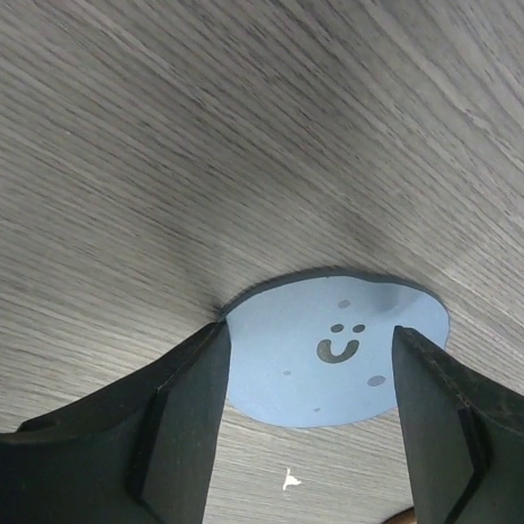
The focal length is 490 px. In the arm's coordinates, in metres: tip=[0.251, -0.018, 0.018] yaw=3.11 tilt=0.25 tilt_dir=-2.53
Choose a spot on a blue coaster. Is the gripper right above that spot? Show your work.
Blue coaster: at (312, 323)
Spot straight below the gripper: (304, 319)
Error right in the image ~ 0.003 m
Error up in the image ~ -0.003 m
Image right, in the arm's axes = (cos(yaw), sin(yaw)) = (cos(3.11), sin(3.11)) = (-1.000, 0.032)
Image up, in the arm's axes = (-sin(yaw), cos(yaw)) = (-0.032, -1.000)
Move = error right * image right + error up * image up = 0.003 * (-1.000, 0.032) + (-0.003) * (-0.032, -1.000) = (-0.003, 0.003) m
Goal = tip + move = (0.251, -0.018) + (-0.003, 0.003) = (0.248, -0.015) m
Length of the move = sqrt((-0.003)**2 + 0.003**2) = 0.004 m
Lined up (within 0.02 m)? 0.004 < 0.02, so yes
